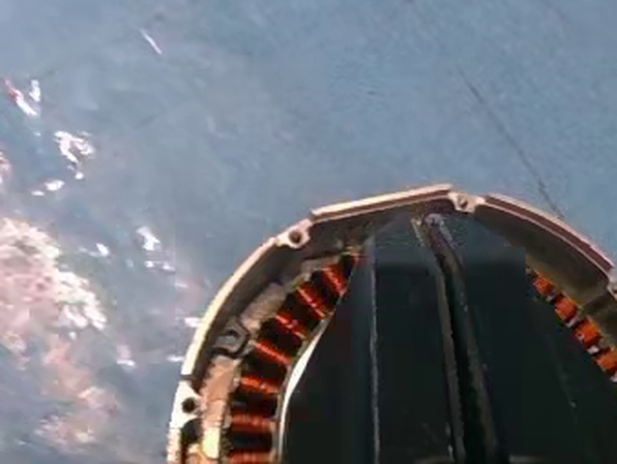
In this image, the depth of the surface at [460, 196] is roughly 0.14 m.
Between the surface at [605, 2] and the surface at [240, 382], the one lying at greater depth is the surface at [605, 2].
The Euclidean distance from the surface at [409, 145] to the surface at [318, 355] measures 0.12 m.
